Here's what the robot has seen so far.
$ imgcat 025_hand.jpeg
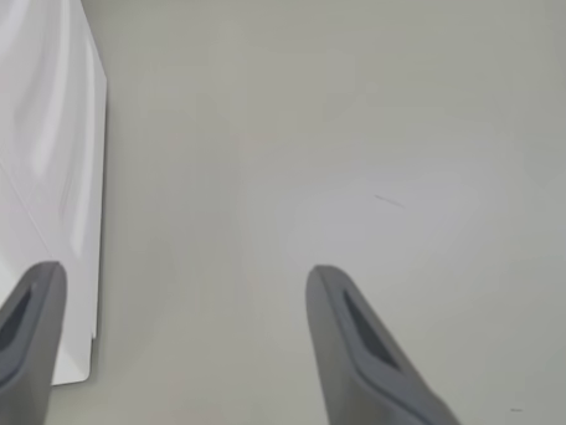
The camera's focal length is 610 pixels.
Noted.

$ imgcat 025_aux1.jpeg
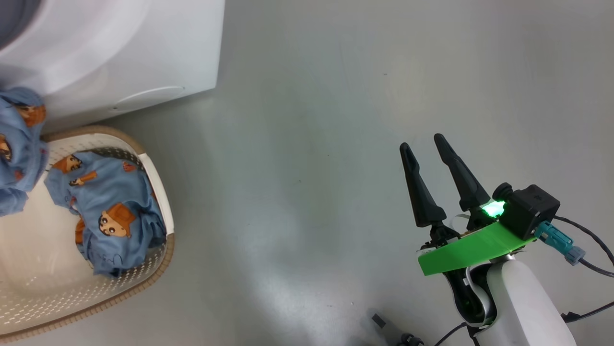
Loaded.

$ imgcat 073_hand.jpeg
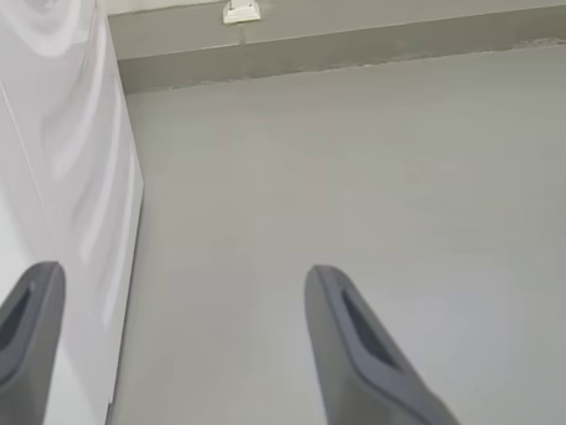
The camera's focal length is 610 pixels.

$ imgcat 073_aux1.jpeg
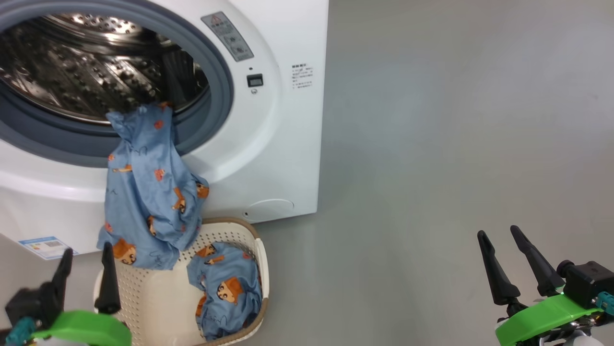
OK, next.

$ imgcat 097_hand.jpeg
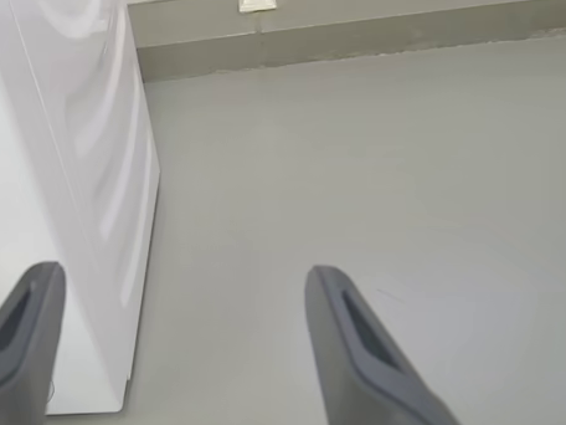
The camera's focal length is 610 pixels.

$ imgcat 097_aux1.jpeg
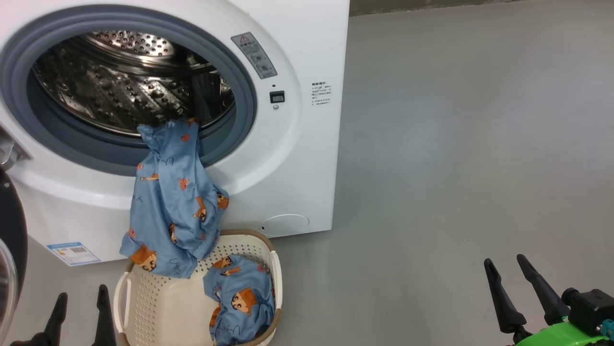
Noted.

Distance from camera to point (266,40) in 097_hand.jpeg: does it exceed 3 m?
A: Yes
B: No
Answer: B
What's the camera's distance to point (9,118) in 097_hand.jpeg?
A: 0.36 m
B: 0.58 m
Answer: A
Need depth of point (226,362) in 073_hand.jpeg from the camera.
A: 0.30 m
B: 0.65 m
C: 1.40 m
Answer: B
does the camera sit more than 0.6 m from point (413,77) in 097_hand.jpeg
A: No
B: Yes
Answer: B
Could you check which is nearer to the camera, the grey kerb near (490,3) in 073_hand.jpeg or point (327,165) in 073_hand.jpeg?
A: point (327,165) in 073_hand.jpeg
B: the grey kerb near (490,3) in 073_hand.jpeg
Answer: A
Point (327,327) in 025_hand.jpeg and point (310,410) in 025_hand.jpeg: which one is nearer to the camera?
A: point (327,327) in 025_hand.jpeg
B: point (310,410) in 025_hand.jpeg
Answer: A
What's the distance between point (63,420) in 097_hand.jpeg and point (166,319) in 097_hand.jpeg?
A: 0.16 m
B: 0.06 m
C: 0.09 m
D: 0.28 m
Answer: A
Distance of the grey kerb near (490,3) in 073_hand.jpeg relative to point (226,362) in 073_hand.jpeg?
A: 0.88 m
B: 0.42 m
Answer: A
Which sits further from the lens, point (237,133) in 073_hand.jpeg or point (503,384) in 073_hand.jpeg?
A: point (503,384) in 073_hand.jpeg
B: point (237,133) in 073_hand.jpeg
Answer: B
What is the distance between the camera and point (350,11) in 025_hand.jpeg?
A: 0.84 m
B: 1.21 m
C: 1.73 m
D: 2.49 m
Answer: A
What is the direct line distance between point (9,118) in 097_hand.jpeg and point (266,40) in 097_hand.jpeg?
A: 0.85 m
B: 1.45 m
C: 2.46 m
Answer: A
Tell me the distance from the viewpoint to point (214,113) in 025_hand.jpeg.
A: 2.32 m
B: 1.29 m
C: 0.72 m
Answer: C
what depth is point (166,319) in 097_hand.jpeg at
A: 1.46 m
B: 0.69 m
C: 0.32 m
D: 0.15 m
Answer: B
